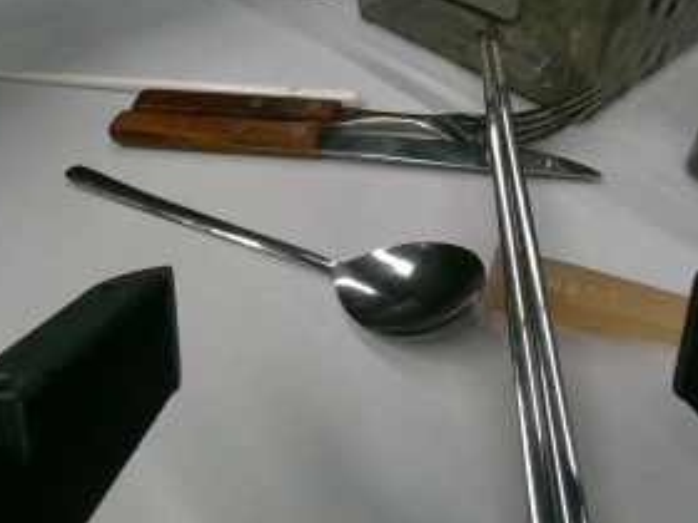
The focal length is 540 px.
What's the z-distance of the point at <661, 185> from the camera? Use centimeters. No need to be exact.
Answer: 19
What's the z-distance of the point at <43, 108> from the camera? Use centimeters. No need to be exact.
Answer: 28
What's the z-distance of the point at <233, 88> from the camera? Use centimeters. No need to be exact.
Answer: 26
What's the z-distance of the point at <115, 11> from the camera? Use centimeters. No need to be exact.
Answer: 34
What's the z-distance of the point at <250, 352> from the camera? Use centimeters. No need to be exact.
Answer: 17
